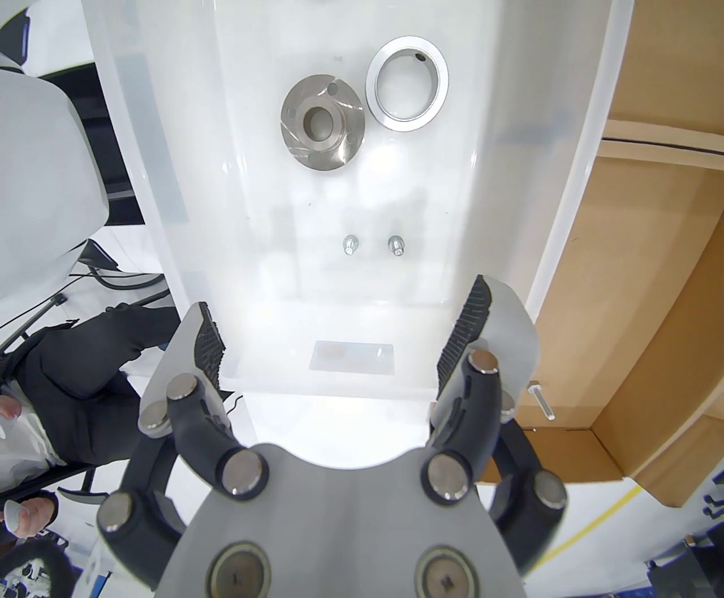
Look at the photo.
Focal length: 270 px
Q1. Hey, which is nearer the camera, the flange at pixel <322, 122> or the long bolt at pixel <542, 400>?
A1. The flange.

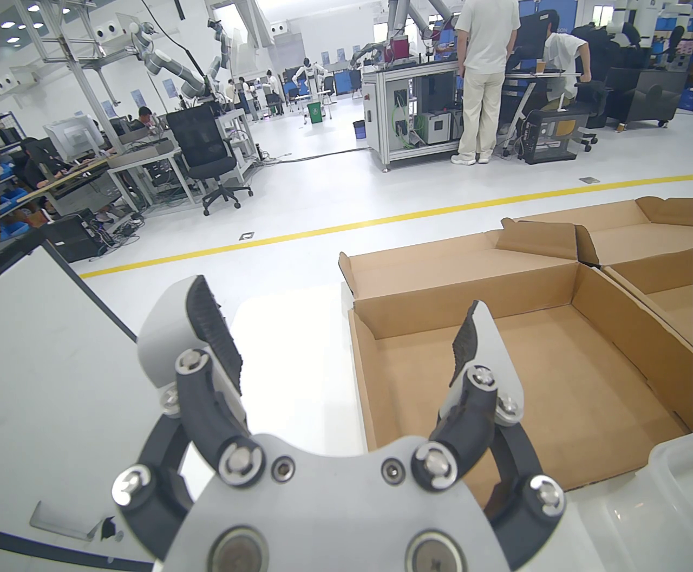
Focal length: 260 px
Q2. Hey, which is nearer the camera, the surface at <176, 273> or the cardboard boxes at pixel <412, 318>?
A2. The cardboard boxes at pixel <412, 318>.

